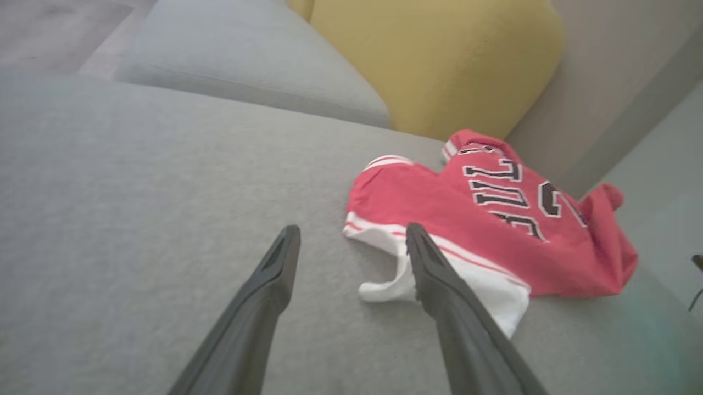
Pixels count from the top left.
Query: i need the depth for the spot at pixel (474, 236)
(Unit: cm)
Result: 22.0 centimeters
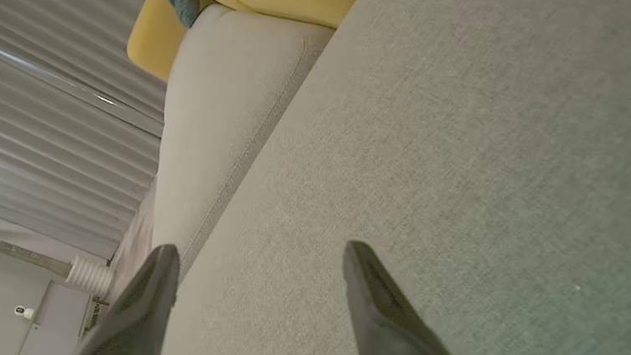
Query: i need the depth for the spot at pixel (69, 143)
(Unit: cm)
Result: 350.4 centimeters
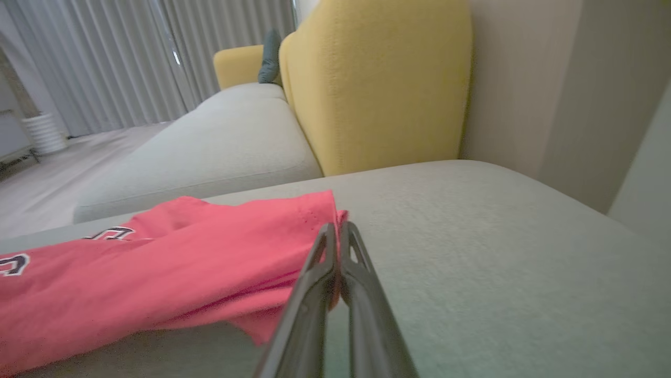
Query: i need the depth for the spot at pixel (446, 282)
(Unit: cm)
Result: 20.8 centimeters
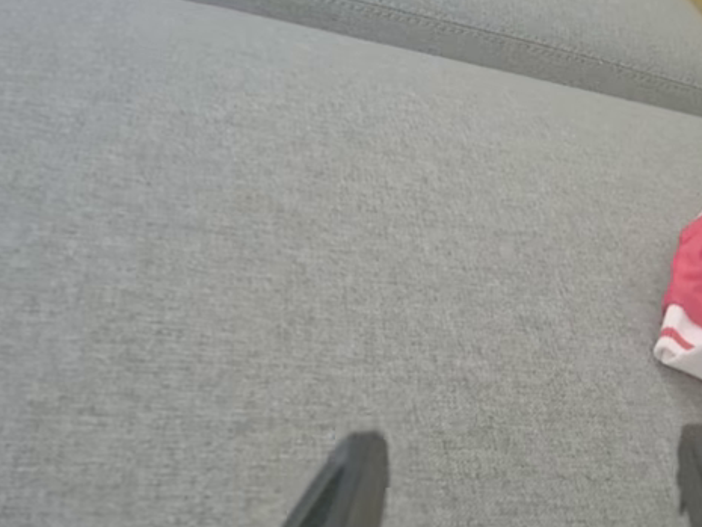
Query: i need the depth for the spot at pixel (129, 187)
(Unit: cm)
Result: 23.3 centimeters
